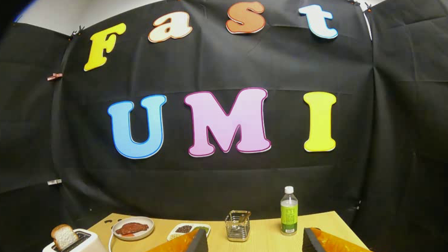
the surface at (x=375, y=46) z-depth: 28.8 in
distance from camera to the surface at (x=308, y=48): 31.4 in
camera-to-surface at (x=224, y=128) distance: 32.5 in
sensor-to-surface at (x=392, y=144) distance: 26.2 in
